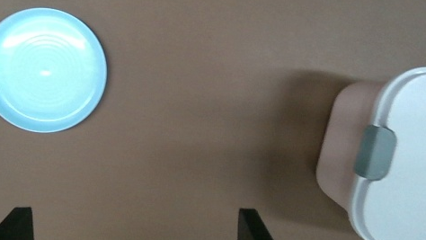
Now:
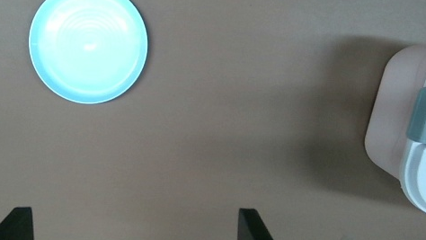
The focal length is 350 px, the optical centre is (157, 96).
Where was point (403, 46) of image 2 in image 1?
[351, 81]
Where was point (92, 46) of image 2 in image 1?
[48, 72]
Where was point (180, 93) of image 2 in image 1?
[138, 123]
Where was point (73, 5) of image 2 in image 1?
[29, 30]
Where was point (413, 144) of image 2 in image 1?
[360, 179]
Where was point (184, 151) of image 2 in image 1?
[142, 181]
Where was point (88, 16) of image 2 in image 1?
[45, 42]
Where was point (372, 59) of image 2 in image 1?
[322, 93]
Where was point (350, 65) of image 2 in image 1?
[302, 97]
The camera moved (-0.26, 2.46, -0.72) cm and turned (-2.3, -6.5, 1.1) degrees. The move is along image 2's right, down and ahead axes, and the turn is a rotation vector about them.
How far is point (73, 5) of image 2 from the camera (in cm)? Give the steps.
Same point in image 1: (29, 30)
Lens distortion: small
Without the rotation = (29, 30) rotated by (2.3, 6.5, -1.1) degrees = (70, 20)
Shift in y = 20 − 5 = 15 px
Pixels from centre = 20 − 96 = -76 px
Depth = (focal length × move down − pixels from centre × move ahead) ÷ shift = (350 × 2.46 − (-76) × (-0.72)) ÷ 15 = (861 − 54.72) ÷ 15 = 806.28 ÷ 15 = 53.8 cm
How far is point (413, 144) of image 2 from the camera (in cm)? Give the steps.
Same point in image 1: (360, 179)
Lens distortion: small
Without the rotation = (360, 179) rotated by (2.3, 6.5, -1.1) degrees = (416, 166)
Shift in y = 166 − 144 = 22 px
Pixels from centre = 166 − 96 = 70 px
Depth = (focal length × move down − pixels from centre × move ahead) ÷ shift = (350 × 2.46 − 70 × (-0.72)) ÷ 22 = (861 − (-50.4)) ÷ 22 = 911.4 ÷ 22 = 41.4 cm
